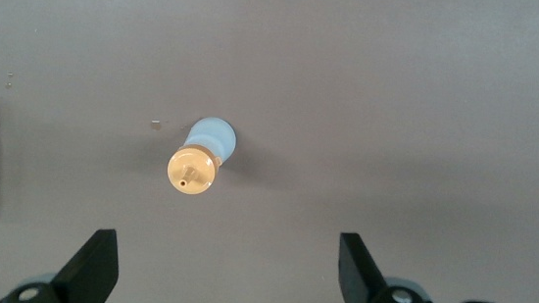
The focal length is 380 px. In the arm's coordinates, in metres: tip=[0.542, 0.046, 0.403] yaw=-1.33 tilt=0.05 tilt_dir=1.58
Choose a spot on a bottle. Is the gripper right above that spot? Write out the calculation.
Bottle: pixel (209, 145)
Going straight down, the gripper lands at: (259, 113)
Gap right in the picture ≈ -0.057 m
Gap up in the picture ≈ -0.022 m
Picture right, in the arm's axes = (cos(yaw), sin(yaw)) = (cos(-1.33), sin(-1.33)) = (0.238, -0.971)
Picture up, in the arm's axes = (-sin(yaw), cos(yaw)) = (0.971, 0.238)
Move = gap right * picture right + gap up * picture up = -0.057 * (0.238, -0.971) + (-0.022) * (0.971, 0.238) = (-0.035, 0.050) m
Goal = tip + move = (0.542, 0.046) + (-0.035, 0.050) = (0.507, 0.096) m
Length of the move = sqrt((-0.035)^2 + 0.050^2) = 0.061 m
Lined up (within 0.02 m)? 0.061 >= 0.02, so no
